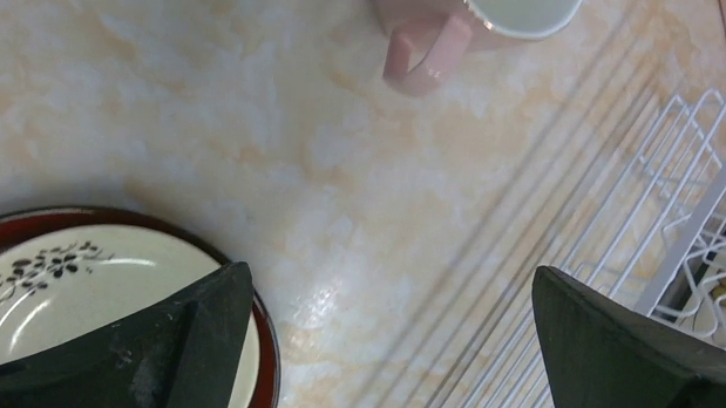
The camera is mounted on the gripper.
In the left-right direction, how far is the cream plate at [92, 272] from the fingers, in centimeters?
Left: 15.2 centimeters.
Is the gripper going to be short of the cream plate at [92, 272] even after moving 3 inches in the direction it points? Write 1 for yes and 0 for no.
0
